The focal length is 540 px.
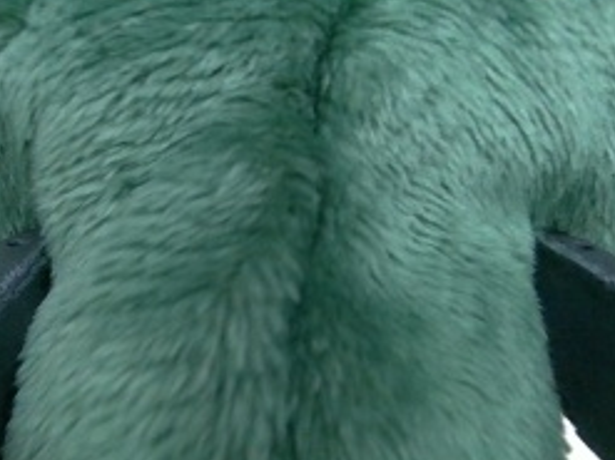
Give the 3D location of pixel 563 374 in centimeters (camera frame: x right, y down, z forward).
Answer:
(3.9, 2.2, 8.8)

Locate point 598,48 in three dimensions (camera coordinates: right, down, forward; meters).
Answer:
(0.046, -0.029, 0.092)

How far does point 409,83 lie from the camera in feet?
0.259

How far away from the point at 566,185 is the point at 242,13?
0.057 m

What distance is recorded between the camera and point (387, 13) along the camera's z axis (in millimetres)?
80

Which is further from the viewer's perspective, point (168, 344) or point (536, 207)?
point (536, 207)

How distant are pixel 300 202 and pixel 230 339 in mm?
20

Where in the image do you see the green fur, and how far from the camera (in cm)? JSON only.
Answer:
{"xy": [300, 222], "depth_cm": 7.1}

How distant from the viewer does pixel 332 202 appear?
0.073 m

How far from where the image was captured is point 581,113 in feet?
0.296

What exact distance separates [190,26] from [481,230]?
0.166 feet

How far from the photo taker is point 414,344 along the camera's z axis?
0.069 metres

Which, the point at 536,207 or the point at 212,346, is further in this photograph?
the point at 536,207

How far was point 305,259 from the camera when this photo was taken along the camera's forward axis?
70 millimetres

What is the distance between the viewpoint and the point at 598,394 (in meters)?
0.082

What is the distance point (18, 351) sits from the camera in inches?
2.72
